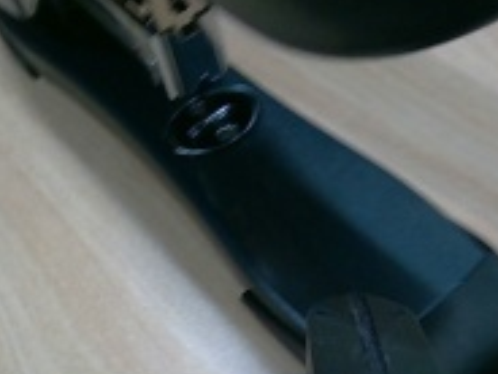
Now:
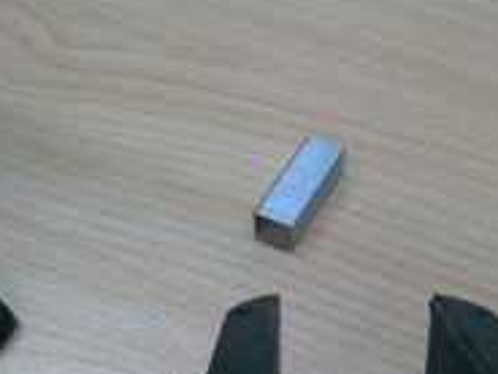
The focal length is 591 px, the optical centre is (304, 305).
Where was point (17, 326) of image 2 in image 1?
out of view
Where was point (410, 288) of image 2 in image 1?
out of view
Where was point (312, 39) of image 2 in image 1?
out of view
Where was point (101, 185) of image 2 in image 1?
out of view
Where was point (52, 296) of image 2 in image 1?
out of view
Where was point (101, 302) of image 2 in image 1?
out of view
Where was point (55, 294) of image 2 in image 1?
out of view
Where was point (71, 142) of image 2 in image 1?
out of view
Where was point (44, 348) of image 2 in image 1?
out of view
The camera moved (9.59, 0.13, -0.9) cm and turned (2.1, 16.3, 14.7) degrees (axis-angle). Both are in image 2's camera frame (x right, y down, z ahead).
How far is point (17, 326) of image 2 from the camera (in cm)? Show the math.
Same point in image 1: out of view, so can't triangulate
Depth by eye ≈ 15.5 cm
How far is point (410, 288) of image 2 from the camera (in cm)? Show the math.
Same point in image 1: out of view, so can't triangulate
Depth by eye ≈ 16.1 cm
